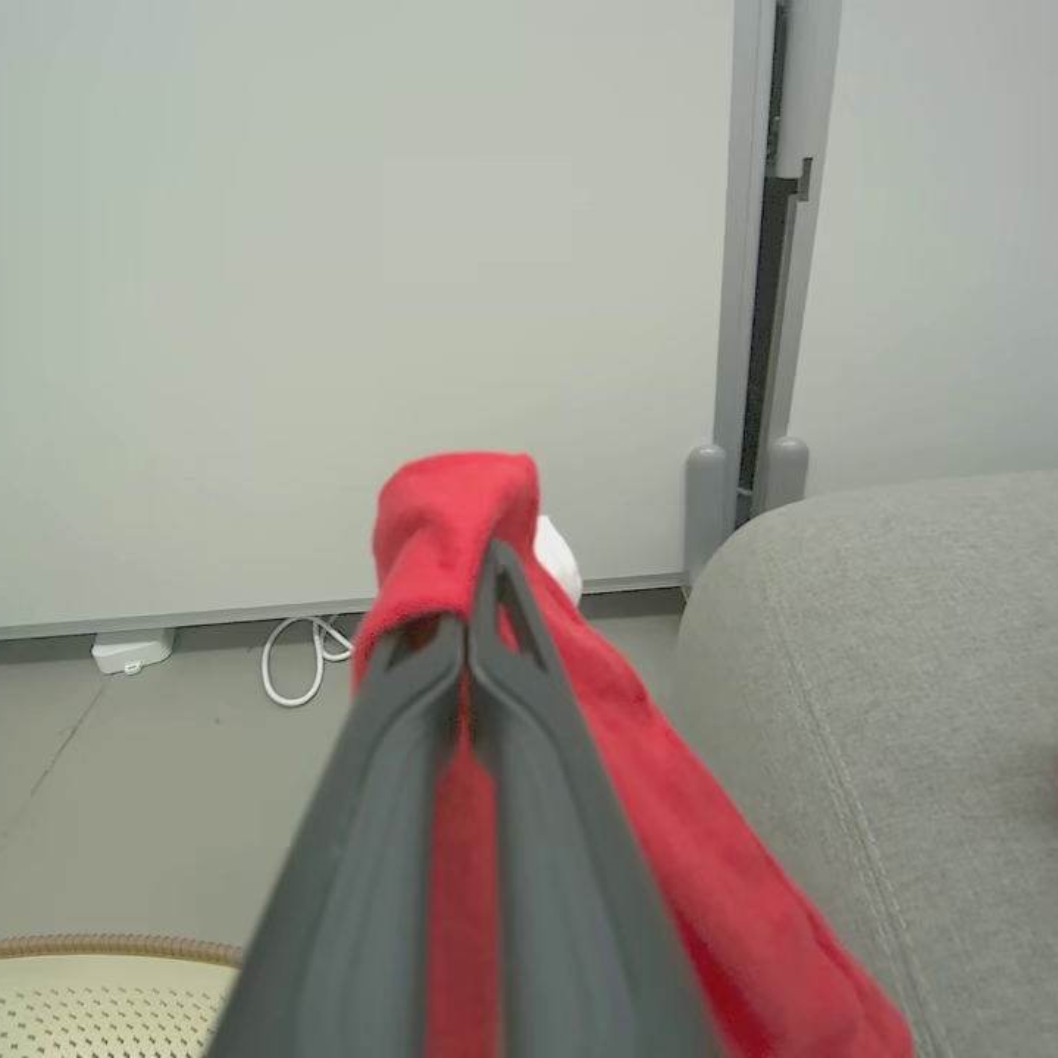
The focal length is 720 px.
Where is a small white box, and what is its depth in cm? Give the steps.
Pixel: (128, 651)
Opposite edges: (93, 655), (172, 649)
Apparent size = sqrt((172 - 93)^2 + (655 - 649)^2) = 79 px
Actual size ≈ 9.9 cm
Distance = focal length * actual size / apparent size = 720 * 9.9 / 79 = 90.2 cm
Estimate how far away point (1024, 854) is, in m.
0.238
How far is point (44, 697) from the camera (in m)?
0.899
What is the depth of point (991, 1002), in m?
0.212
